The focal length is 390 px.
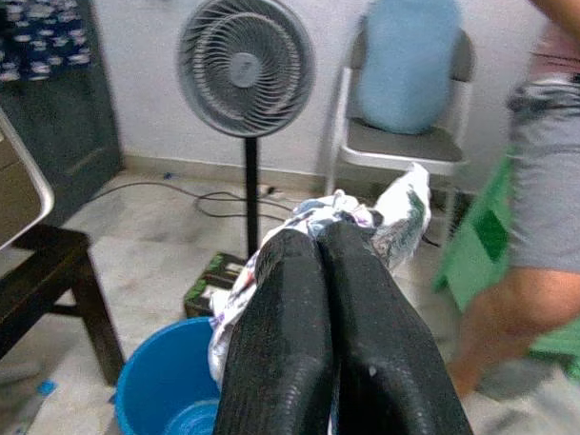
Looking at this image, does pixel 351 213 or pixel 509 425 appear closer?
pixel 351 213

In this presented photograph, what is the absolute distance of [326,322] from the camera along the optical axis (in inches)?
2.46

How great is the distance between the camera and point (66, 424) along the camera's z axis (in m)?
0.826

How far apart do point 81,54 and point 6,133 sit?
86.6 cm

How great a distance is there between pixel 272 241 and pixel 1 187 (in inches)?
21.83

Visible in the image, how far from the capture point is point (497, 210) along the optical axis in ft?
3.125

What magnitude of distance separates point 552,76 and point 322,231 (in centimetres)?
82.5

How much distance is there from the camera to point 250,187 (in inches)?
37.70

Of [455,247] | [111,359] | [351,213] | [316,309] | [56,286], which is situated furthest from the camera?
[455,247]

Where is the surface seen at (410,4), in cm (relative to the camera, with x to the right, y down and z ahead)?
(36.8, -64.9, 117.5)

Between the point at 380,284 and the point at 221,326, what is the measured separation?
5.3 centimetres

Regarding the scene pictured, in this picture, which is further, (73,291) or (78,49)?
(78,49)

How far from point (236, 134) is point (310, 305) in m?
0.723

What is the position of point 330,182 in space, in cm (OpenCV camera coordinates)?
(13.3, -11.8, 129.9)

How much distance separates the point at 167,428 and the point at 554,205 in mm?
840

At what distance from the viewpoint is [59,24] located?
113.3 cm

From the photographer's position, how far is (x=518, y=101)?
77.8 centimetres

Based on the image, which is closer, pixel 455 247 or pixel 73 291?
pixel 73 291

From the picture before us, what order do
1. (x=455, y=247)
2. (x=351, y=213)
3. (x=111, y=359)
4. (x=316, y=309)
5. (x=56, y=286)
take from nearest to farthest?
(x=316, y=309), (x=351, y=213), (x=56, y=286), (x=111, y=359), (x=455, y=247)

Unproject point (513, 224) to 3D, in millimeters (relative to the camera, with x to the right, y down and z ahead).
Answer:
(390, 12, 678)

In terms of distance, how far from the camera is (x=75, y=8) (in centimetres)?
117.1

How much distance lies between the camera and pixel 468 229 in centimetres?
104.3

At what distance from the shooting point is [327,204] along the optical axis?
0.111 meters
